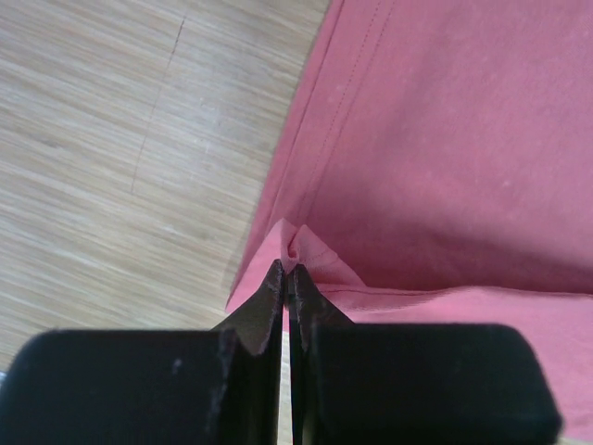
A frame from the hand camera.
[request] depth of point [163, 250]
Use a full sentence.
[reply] Measured from the camera, point [163, 250] is 235 mm away.
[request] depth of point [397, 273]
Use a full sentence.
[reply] Measured from the camera, point [397, 273] is 217 mm away.
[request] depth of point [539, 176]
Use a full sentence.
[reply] Measured from the camera, point [539, 176] is 180 mm away.
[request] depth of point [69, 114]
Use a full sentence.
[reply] Measured from the camera, point [69, 114] is 199 mm away.
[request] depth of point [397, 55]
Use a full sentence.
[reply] Measured from the camera, point [397, 55] is 164 mm away.
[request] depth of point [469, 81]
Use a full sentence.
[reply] Measured from the camera, point [469, 81] is 164 mm away.
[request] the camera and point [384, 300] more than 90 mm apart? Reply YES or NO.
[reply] YES
